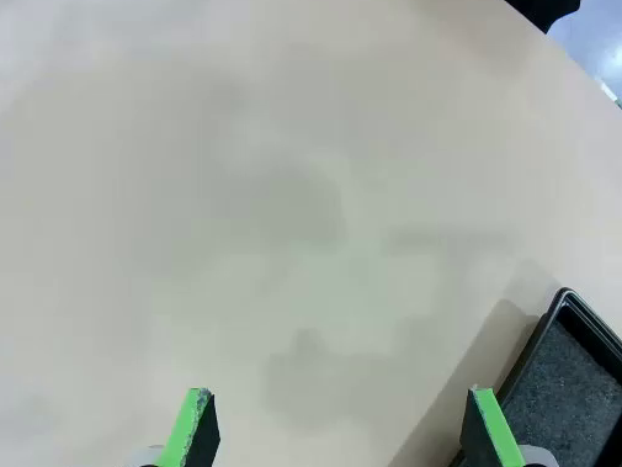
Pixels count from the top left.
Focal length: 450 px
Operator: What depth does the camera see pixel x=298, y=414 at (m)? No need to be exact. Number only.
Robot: 0.24
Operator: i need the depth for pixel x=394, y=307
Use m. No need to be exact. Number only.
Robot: 0.26
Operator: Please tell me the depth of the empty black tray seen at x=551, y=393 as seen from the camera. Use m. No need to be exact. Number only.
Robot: 0.24
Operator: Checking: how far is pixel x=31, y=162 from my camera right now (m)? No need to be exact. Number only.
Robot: 0.25
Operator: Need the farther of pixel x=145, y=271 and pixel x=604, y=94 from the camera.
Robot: pixel x=604, y=94
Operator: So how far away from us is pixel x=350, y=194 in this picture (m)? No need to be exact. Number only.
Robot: 0.27
